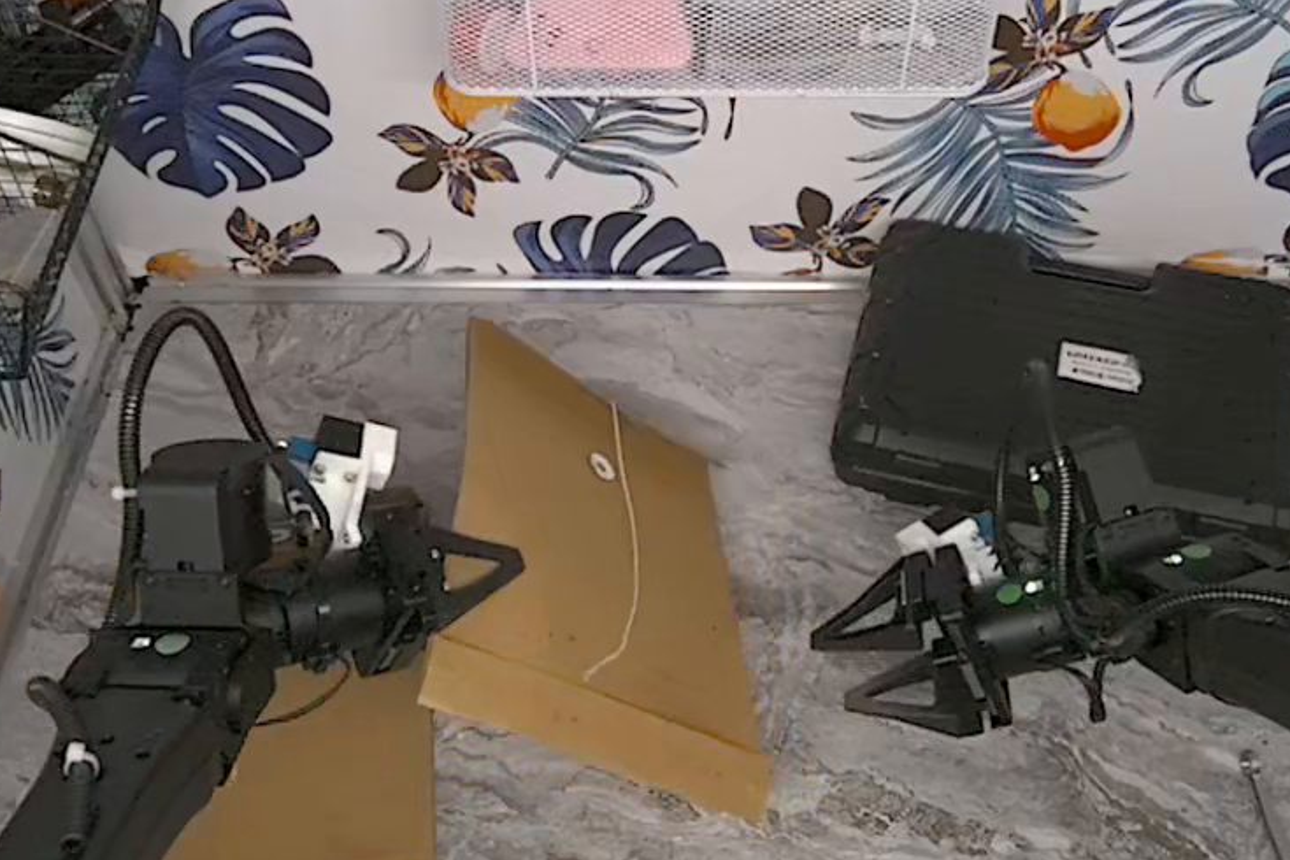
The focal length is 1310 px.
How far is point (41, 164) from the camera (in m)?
0.819
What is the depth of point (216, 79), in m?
1.101
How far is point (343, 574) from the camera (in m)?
0.722
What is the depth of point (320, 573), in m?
0.717
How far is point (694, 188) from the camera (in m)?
1.198
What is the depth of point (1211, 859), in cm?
89.8
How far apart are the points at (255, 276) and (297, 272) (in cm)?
4.2
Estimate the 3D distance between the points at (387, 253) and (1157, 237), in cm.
74.3
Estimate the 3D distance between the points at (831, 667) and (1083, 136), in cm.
52.4
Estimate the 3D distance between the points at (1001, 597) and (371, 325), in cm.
67.9
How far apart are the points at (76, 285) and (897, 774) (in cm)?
86.3
